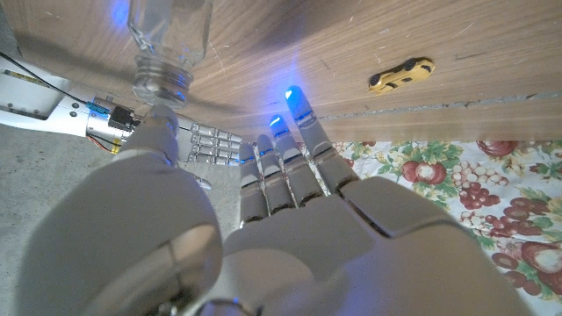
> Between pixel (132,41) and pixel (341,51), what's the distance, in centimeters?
Just about 26.7 cm.
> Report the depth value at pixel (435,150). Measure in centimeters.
It's 52.3 cm away.
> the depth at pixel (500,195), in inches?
It's about 17.1 in away.
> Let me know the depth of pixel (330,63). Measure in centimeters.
24.7 cm.
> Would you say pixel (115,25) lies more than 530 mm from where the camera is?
no
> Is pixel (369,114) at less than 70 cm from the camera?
yes
